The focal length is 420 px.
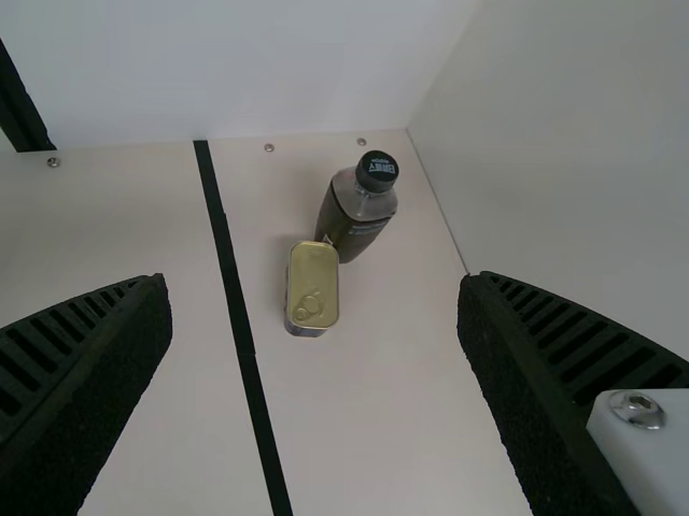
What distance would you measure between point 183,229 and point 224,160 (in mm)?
114

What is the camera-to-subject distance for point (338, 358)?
0.482 metres

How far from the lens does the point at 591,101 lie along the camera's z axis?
0.388 meters

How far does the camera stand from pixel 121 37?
0.403 metres

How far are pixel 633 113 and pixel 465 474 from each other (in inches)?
15.54

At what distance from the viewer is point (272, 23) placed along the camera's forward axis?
1.438 feet

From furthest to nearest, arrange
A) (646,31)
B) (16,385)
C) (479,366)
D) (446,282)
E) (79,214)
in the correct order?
(446,282), (79,214), (646,31), (479,366), (16,385)

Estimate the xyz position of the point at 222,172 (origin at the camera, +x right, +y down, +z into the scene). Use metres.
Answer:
(-0.159, -0.110, 0.546)

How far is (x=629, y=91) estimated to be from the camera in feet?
1.167

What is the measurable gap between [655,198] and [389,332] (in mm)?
298

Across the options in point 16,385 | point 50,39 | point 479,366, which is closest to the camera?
point 16,385

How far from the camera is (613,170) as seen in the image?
381 millimetres

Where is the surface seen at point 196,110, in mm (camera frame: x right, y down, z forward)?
(-181, -179, 511)

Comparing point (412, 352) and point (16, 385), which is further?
point (412, 352)

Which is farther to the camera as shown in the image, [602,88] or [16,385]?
[602,88]

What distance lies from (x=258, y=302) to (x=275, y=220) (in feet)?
0.365

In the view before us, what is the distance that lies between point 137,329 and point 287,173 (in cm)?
49.6

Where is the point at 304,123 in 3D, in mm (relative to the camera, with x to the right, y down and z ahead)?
(-58, -187, 590)

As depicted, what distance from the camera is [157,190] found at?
51.0cm

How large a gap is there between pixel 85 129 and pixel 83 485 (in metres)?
0.520

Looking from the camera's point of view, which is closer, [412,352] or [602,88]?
[602,88]

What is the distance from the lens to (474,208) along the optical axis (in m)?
0.558

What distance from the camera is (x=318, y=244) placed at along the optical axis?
483 mm
